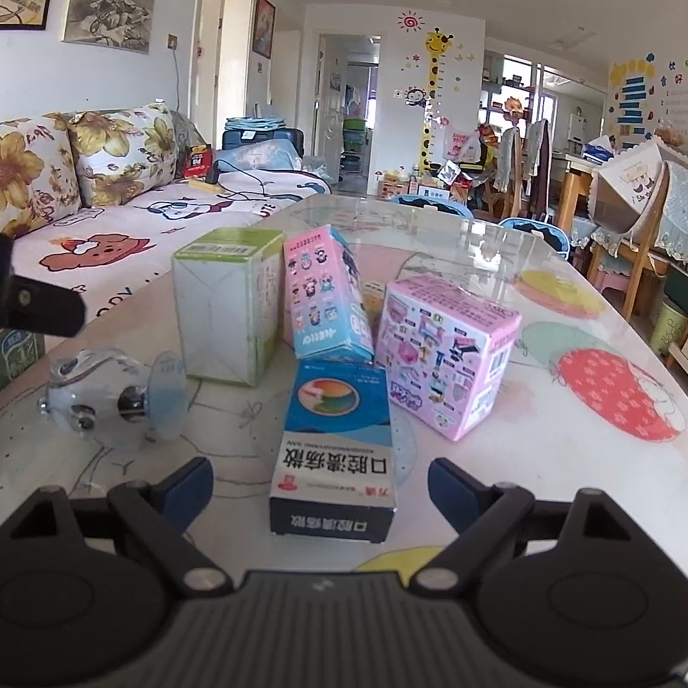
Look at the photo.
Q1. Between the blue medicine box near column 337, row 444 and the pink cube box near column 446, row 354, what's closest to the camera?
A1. Closer: the blue medicine box

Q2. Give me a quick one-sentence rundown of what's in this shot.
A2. A black gripper with blue pads faces a group of small boxes and a clear plastic object on a patterned table, with a sofa and a bright, cluttered room behind.

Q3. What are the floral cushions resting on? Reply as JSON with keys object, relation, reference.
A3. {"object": "floral cushions", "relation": "on", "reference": "sofa"}

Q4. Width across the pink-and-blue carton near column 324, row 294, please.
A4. 4.3 centimetres, roughly.

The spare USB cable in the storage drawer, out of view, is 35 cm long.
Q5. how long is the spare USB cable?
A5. The spare USB cable is 35 cm long.

